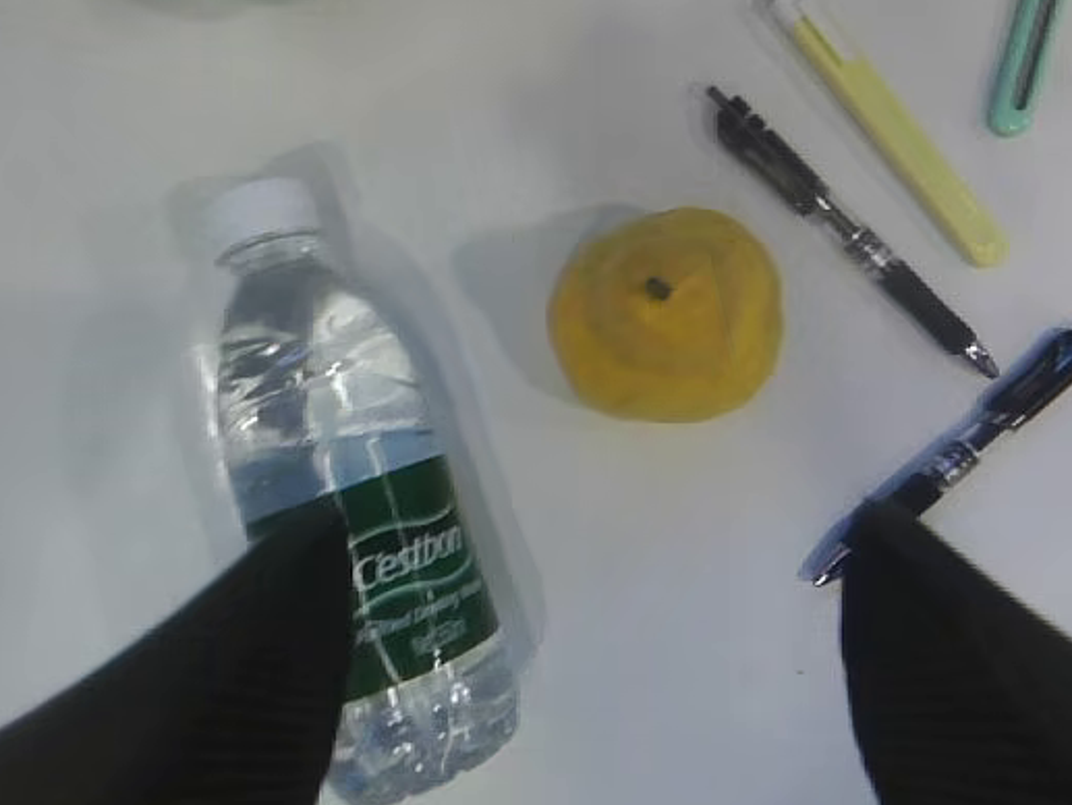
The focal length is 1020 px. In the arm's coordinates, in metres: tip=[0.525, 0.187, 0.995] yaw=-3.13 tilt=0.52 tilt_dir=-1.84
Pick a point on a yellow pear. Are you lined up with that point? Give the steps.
Yellow pear: at (664, 312)
Where the gripper would land: (482, 490)
Error right in the image ≈ 0.041 m
Error up in the image ≈ 0.051 m
Image right, in the arm's axes = (cos(yaw), sin(yaw)) = (cos(-3.13), sin(-3.13)) = (-1.000, -0.012)
Image up, in the arm's axes = (-sin(yaw), cos(yaw)) = (0.012, -1.000)
Move = error right × image right + error up × image up = 0.041 × (-1.000, -0.012) + 0.051 × (0.012, -1.000) = (-0.040, -0.051) m
Goal = tip + move = (0.525, 0.187) + (-0.040, -0.051) = (0.485, 0.136) m
Distance to move = √((-0.040)² + (-0.051)²) = 0.065 m
Lined up (within 0.02 m)? 0.065 ≥ 0.02, so no
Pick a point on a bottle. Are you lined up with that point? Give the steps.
Bottle: at (318, 395)
Where the gripper would land: (482, 490)
Error right in the image ≈ -0.050 m
Error up in the image ≈ 0.028 m
Image right, in the arm's axes = (cos(yaw), sin(yaw)) = (cos(-3.13), sin(-3.13)) = (-1.000, -0.012)
Image up, in the arm's axes = (-sin(yaw), cos(yaw)) = (0.012, -1.000)
Move = error right × image right + error up × image up = -0.050 × (-1.000, -0.012) + 0.028 × (0.012, -1.000) = (0.050, -0.027) m
Goal = tip + move = (0.525, 0.187) + (0.050, -0.027) = (0.575, 0.160) m
Distance to move = √(0.050² + (-0.027)²) = 0.057 m
Lined up (within 0.02 m)? 0.057 ≥ 0.02, so no
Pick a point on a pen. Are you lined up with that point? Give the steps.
Pen: at (747, 135)
Where the gripper would land: (482, 490)
Error right in the image ≈ 0.089 m
Error up in the image ≈ 0.124 m
Image right, in the arm's axes = (cos(yaw), sin(yaw)) = (cos(-3.13), sin(-3.13)) = (-1.000, -0.012)
Image up, in the arm's axes = (-sin(yaw), cos(yaw)) = (0.012, -1.000)
Move = error right × image right + error up × image up = 0.089 × (-1.000, -0.012) + 0.124 × (0.012, -1.000) = (-0.088, -0.125) m
Goal = tip + move = (0.525, 0.187) + (-0.088, -0.125) = (0.437, 0.062) m
Distance to move = √((-0.088)² + (-0.125)²) = 0.153 m
Lined up (within 0.02 m)? 0.153 ≥ 0.02, so no
